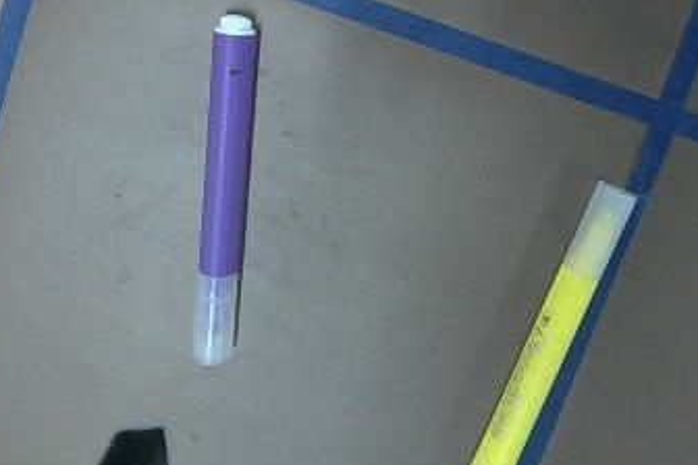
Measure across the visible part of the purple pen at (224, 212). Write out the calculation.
Real span ≈ 13.9 cm
Opposite edges: (214, 365), (237, 15)
Span in pixels = √((237 - 214)² + (365 - 15)²) = 351 px
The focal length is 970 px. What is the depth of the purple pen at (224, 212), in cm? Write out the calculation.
Depth = focal length × real span / span in pixels = 970 × 13.9 / 351 = 38.4 cm
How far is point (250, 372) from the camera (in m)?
0.383
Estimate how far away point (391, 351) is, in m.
0.380
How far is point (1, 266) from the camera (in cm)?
37.5
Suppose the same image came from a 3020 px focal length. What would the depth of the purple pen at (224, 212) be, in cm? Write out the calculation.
Depth = focal length × real span / span in pixels = 3020 × 13.9 / 351 = 119.6 cm
